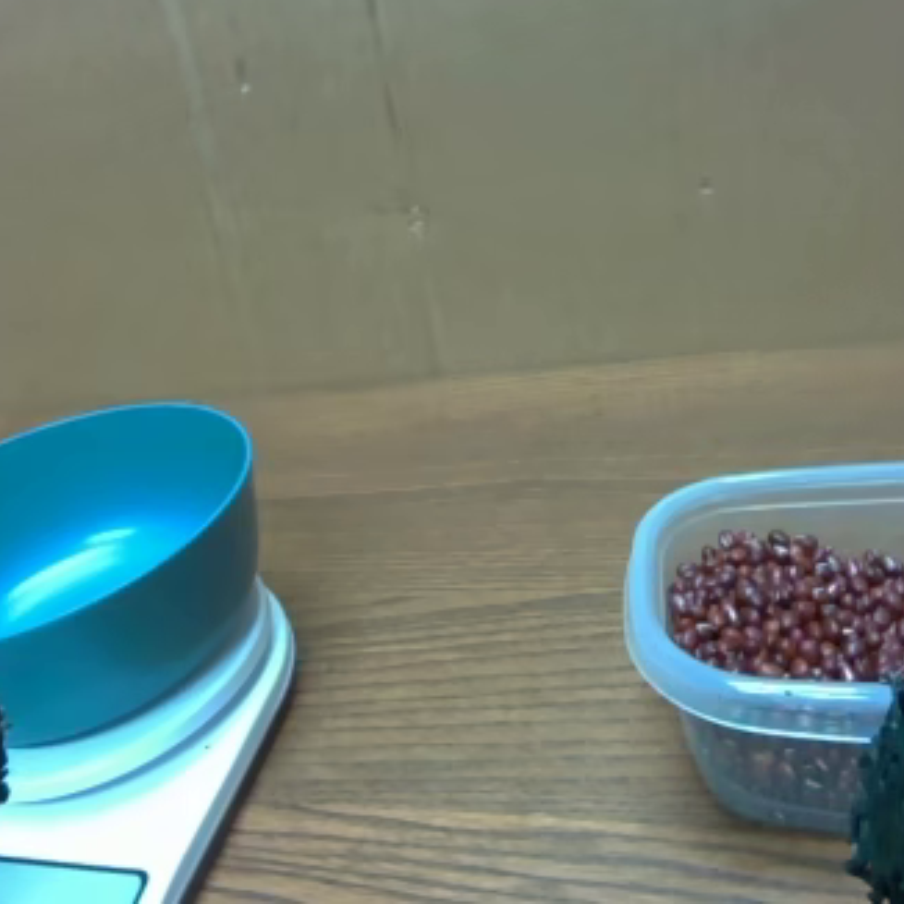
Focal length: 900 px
What planar move lines the claw up with the white scale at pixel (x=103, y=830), no forward motion? Round it. Tell me briefly.
The offset is 0.12 m left and 0.19 m down.
camera to the white scale distance pls
Round it. Tell me briefly.
The white scale sits about 0.30 m away.
Measure the sideways offset of the blue bowl at pixel (x=48, y=572) from the jaws. Round it. Reply in plain English.
0.18 m left to line up with the blue bowl at pixel (x=48, y=572).
Along the approach axis only, how far from the fingertips to the blue bowl at pixel (x=48, y=572)? Round it. Tell me briefly.
0.27 m or so.
